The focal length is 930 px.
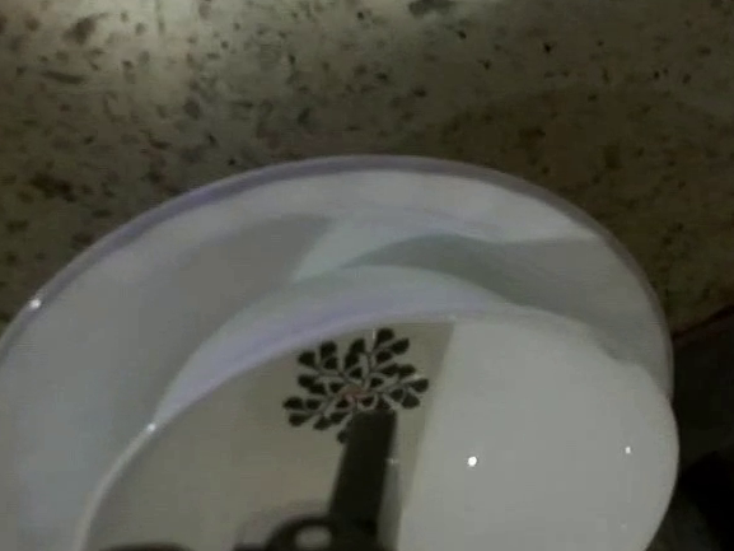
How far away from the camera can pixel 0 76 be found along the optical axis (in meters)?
0.216

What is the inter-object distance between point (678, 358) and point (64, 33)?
0.683 ft

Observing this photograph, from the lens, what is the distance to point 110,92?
222 millimetres

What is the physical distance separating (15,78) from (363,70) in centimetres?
7.7

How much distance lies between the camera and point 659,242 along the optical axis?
28.2 centimetres

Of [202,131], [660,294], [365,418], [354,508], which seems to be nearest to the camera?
[354,508]

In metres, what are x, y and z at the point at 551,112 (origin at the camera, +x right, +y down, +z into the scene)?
(0.049, -0.043, 0.248)

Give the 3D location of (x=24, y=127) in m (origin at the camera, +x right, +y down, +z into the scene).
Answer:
(-0.076, -0.033, 0.222)

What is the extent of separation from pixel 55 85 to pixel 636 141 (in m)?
0.149

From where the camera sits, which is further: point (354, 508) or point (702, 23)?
point (702, 23)

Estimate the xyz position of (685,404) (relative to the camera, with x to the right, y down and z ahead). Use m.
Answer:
(0.111, 0.045, 0.315)

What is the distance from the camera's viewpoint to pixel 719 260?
29.0 centimetres

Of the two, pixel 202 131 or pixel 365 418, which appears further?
pixel 202 131

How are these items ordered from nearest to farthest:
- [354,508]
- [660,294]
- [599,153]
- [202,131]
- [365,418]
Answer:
[354,508] < [365,418] < [202,131] < [599,153] < [660,294]

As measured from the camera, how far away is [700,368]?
0.309 meters

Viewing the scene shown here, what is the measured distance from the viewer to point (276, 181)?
0.199m

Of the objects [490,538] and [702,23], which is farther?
[490,538]

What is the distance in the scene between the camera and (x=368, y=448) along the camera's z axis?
0.141m

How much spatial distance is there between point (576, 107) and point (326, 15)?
72mm

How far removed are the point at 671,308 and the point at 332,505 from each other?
0.202 metres

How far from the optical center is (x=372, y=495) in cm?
12.8

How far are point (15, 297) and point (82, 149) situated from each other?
0.145ft

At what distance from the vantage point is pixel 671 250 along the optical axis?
0.931 feet
